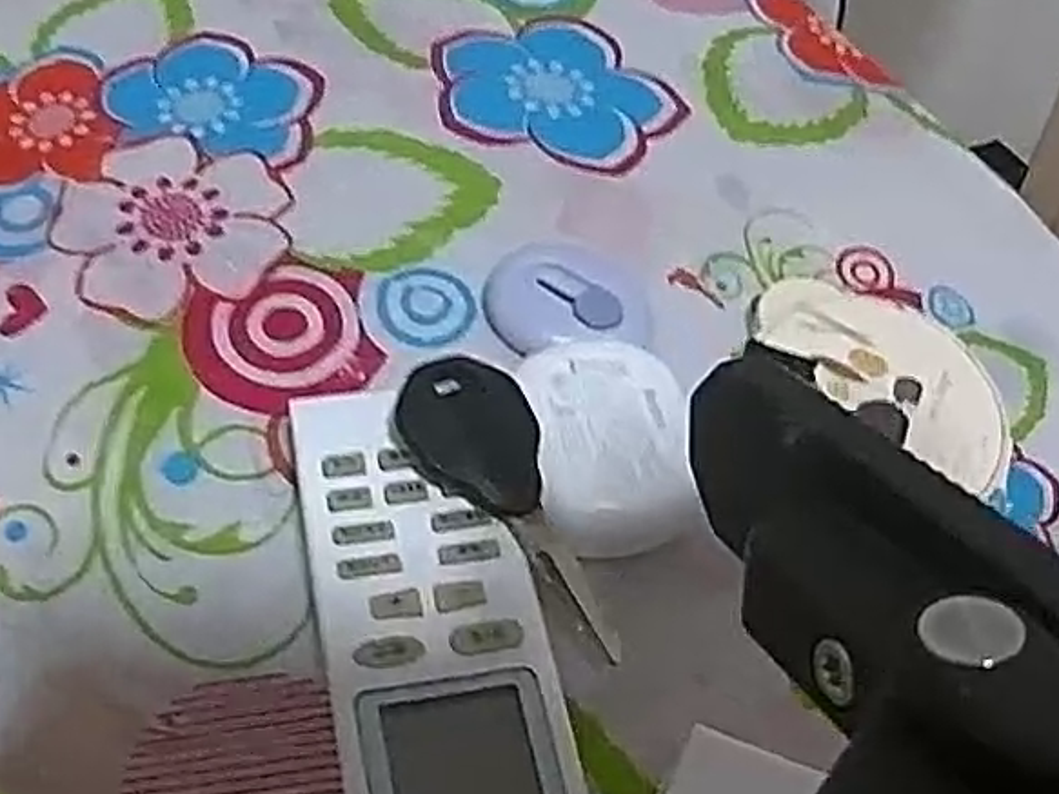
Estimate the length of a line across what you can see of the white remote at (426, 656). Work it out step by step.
True span ~ 4.4 cm
Edge pixels: (325, 677), (548, 632)
Apparent span = sqrt((548 - 325)**2 + (677 - 632)**2) = 227 px
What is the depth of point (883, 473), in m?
0.080
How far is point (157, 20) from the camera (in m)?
0.389
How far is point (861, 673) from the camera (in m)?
0.068
